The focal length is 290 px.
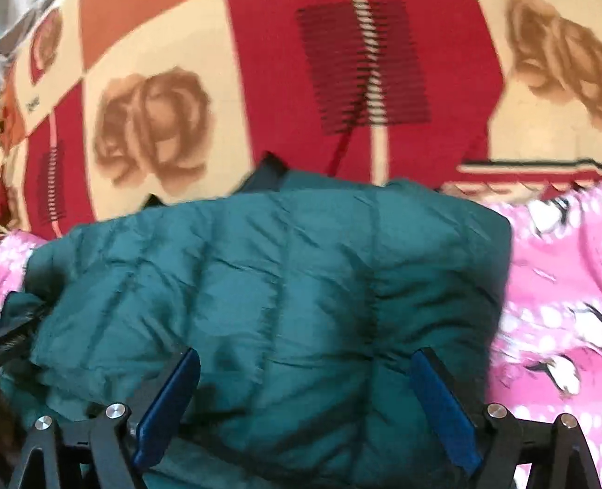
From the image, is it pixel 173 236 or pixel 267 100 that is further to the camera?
pixel 267 100

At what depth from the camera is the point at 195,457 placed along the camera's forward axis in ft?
0.348

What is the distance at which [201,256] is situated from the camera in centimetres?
15.7

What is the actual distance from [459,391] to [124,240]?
0.206 metres

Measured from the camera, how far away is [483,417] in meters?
0.059

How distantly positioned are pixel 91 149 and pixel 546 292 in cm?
54.2

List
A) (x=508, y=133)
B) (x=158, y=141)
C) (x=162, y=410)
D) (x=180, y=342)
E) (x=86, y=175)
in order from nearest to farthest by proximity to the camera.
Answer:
1. (x=162, y=410)
2. (x=180, y=342)
3. (x=508, y=133)
4. (x=158, y=141)
5. (x=86, y=175)

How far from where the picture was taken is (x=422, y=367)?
9.4cm

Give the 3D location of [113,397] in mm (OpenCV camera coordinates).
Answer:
(-88, 69, 99)

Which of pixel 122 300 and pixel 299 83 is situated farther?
pixel 299 83

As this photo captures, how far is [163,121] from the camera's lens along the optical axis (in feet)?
0.909

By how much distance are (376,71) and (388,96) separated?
0.089 ft

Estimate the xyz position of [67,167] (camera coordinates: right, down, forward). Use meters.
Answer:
(-0.373, -0.136, 0.338)

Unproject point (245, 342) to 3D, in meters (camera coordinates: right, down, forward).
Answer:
(-0.025, 0.044, 0.123)

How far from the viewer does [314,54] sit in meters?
0.228

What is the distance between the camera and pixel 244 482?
9.8cm

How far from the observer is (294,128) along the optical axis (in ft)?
0.828

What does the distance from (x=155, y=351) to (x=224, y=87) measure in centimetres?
25.1

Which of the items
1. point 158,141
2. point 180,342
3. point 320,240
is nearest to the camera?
point 180,342

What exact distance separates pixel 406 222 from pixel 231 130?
20.0cm

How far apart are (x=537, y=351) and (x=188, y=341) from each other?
0.218 m

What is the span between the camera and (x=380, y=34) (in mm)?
210

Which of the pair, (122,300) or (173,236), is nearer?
(122,300)
